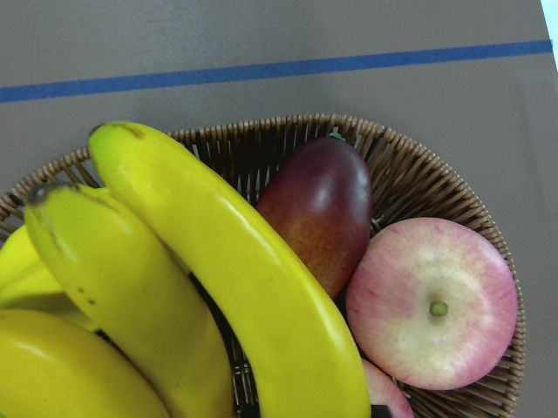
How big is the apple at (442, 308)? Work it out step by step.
Real span: about 7.7 cm
Opposite edges: (358, 266), (509, 342)
Apparent span = sqrt((509 - 358)^2 + (342 - 266)^2) = 169 px
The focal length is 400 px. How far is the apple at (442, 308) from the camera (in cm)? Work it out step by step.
Distance = focal length * real span / apparent span = 400 * 7.7 / 169 = 18.2 cm
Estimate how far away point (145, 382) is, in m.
0.122
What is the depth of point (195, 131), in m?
0.221
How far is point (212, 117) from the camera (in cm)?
27.0
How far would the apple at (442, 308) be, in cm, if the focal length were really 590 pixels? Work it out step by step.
Distance = focal length * real span / apparent span = 590 * 7.7 / 169 = 26.9 cm
